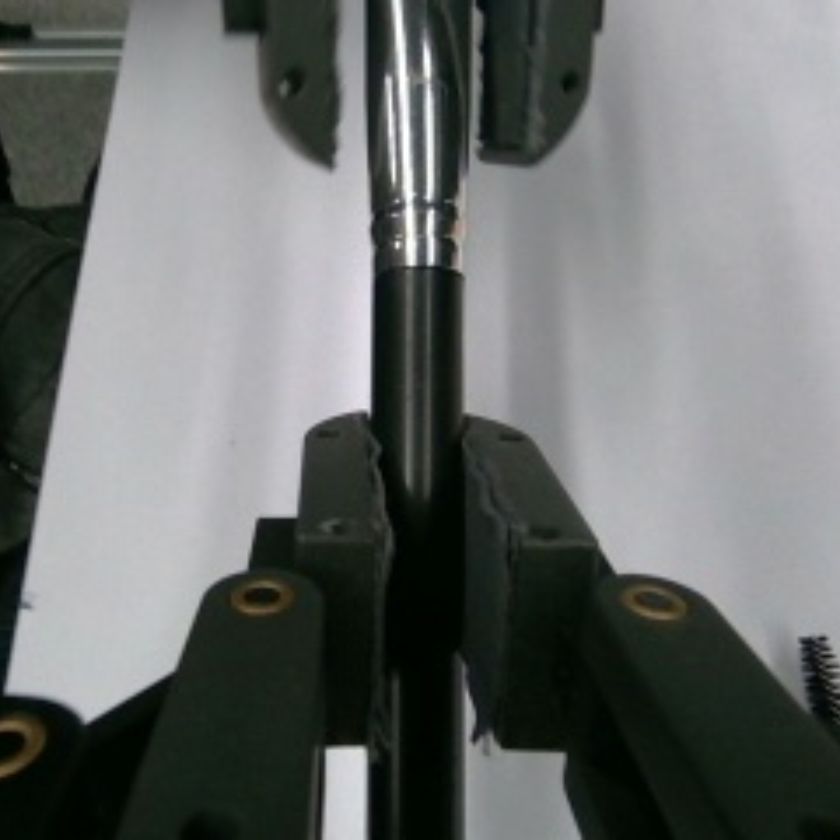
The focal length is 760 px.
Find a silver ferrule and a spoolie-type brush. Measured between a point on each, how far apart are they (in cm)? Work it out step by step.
Silver ferrule: pixel (404, 243), depth ≈ 9.1 cm
Spoolie-type brush: pixel (827, 691), depth ≈ 15.0 cm
Offset in the image plane ≈ 11.7 cm
Depth offset = 15.0 - 9.1 = 5.9 cm
Total distance = √(offset in the image plane² + depth offset²) = √(11.7² + 5.9²) = 13.1 cm
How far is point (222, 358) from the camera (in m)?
0.194
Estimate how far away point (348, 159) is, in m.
0.217
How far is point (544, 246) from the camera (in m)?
0.202
